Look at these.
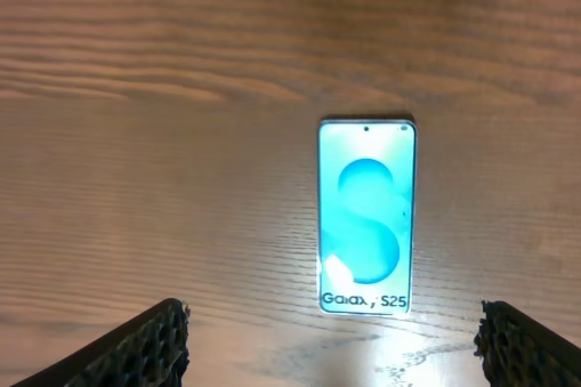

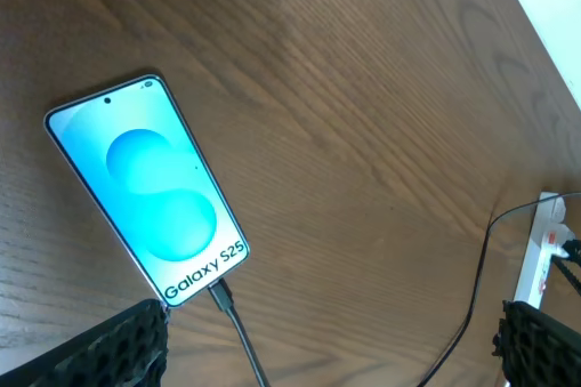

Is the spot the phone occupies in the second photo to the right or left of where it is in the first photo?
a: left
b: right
a
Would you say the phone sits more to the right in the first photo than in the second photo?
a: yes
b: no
a
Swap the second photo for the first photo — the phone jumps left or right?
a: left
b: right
b
